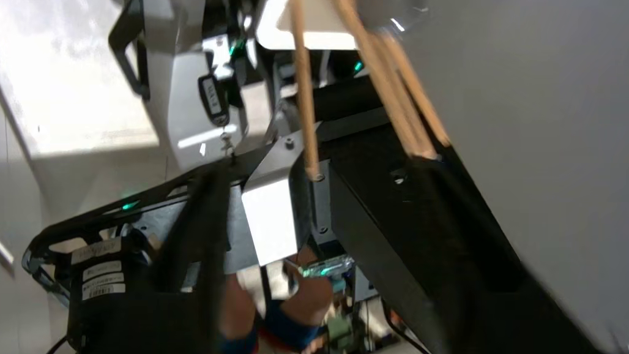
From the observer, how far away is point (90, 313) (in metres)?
0.34

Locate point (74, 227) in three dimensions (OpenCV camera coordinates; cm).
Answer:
(-23.8, 5.0, 37.2)

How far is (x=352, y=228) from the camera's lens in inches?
16.35

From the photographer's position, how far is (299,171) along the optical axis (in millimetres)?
421

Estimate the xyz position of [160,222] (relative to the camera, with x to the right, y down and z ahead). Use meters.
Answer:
(-0.160, 0.047, 0.398)

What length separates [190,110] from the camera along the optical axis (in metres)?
0.72

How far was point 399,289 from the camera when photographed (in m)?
0.35

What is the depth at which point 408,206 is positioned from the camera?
0.36 m

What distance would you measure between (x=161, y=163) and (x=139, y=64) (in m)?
0.77

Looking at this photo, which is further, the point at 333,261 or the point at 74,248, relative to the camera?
the point at 333,261

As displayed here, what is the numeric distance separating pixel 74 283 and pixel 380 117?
36.0cm

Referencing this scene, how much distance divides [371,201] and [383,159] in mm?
57

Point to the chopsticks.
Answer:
(368, 65)

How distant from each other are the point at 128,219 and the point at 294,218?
0.588 ft

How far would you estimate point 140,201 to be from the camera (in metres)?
0.39

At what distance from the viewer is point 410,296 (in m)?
0.33

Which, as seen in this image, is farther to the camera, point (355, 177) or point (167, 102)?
point (167, 102)
